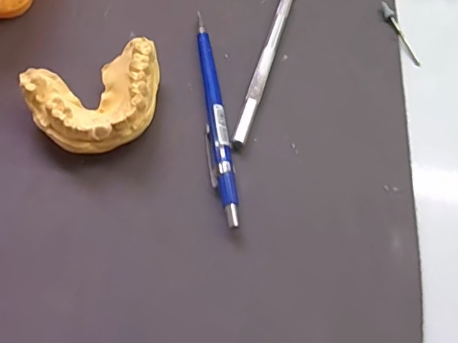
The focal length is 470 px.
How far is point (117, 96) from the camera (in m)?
0.237
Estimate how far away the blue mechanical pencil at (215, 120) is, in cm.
26.1
